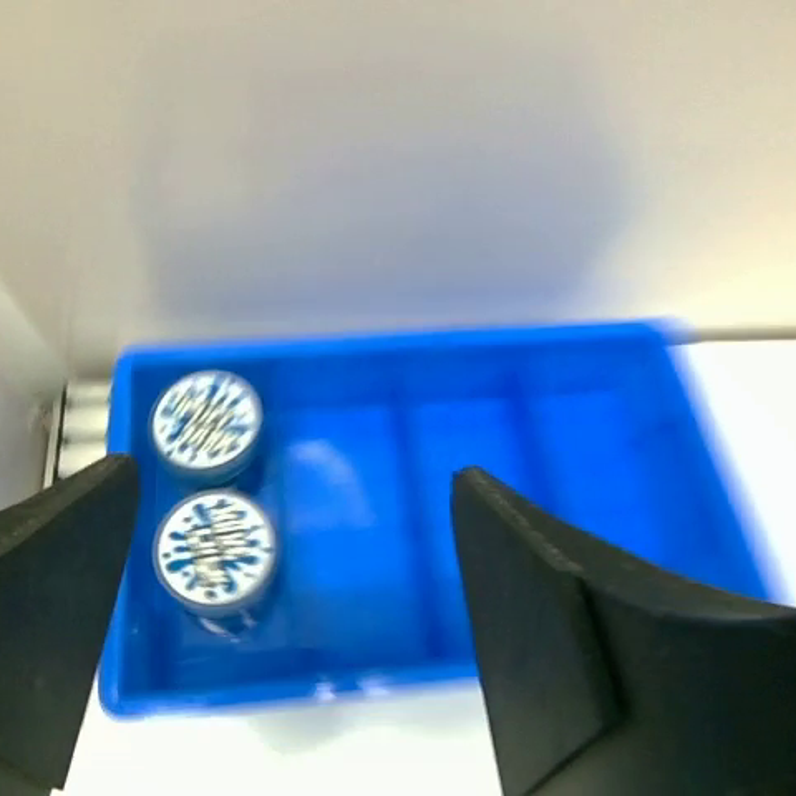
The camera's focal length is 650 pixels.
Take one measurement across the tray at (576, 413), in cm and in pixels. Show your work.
True size ≈ 19.4 cm
Edge pixels: (414, 333), (435, 681)
Apparent size = √((435 - 414)² + (681 - 333)²) = 349 px
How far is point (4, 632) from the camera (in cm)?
9.0
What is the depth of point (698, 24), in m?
0.273
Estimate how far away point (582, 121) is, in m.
0.316
